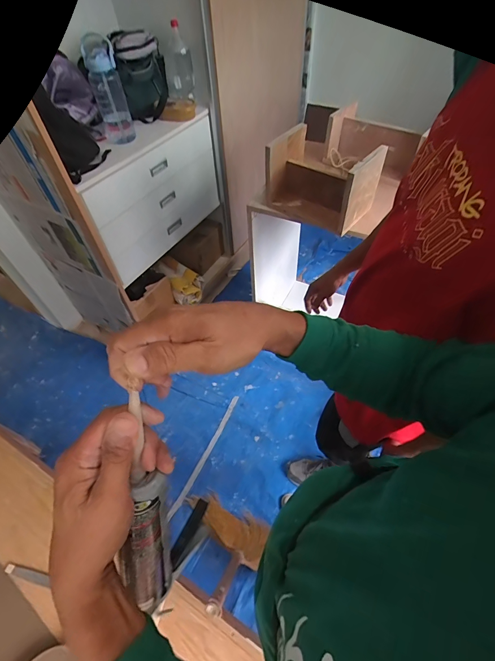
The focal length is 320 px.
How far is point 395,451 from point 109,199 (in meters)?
1.478

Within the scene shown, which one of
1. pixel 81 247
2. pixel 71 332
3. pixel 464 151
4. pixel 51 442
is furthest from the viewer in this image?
pixel 71 332

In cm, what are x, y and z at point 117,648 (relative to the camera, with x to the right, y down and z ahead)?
(-10.6, 25.8, 26.1)

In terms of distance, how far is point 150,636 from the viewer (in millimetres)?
292

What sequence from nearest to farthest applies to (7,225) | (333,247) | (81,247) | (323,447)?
(323,447)
(81,247)
(7,225)
(333,247)

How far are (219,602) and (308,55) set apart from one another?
2410mm

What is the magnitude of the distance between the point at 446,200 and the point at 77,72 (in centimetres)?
134.4

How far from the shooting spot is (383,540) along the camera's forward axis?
24.9cm

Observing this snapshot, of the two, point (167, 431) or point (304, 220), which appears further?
point (167, 431)

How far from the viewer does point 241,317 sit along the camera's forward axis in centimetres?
28.4

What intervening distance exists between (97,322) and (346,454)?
147.9 cm

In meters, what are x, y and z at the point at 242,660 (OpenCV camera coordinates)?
(-0.010, 0.657, 0.643)

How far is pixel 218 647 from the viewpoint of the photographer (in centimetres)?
65.7

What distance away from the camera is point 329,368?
35.4 centimetres

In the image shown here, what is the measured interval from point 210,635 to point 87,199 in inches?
62.57

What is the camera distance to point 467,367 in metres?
0.321

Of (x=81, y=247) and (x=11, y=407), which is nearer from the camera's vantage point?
(x=81, y=247)

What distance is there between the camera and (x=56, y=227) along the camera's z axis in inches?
48.34

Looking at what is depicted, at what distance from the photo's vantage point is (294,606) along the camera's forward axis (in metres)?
0.291

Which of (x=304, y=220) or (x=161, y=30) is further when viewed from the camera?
(x=161, y=30)

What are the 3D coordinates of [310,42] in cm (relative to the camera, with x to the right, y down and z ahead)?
(34.0, -154.9, 173.7)

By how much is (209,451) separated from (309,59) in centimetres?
217.9

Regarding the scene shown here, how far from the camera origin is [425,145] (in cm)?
46.2
